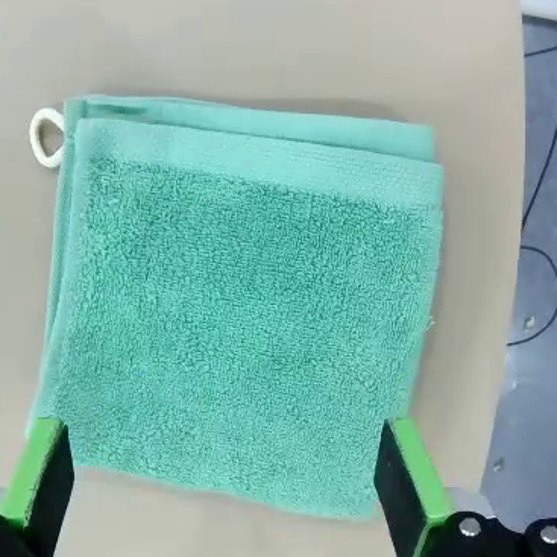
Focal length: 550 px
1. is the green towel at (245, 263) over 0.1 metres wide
yes
